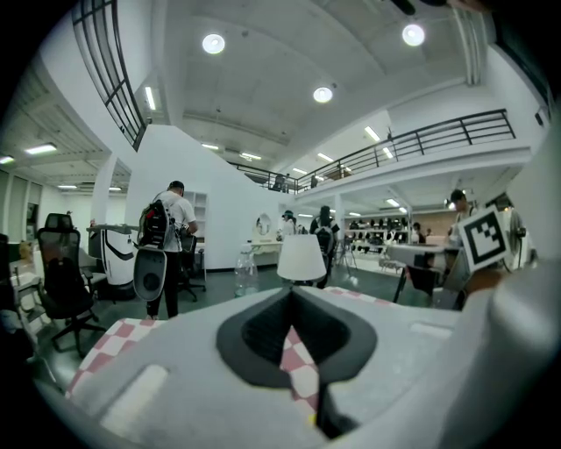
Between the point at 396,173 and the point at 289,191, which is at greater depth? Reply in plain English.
It would be the point at 289,191.
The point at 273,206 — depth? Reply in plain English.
Around 3.62 metres.
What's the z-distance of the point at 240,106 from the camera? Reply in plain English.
Depth: 3.59 metres.
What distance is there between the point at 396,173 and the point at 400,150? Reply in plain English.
About 0.83 metres, straight-line.
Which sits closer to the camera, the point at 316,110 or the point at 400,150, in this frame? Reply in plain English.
The nearer one is the point at 400,150.
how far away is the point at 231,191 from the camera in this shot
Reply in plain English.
The depth is 2.87 metres.
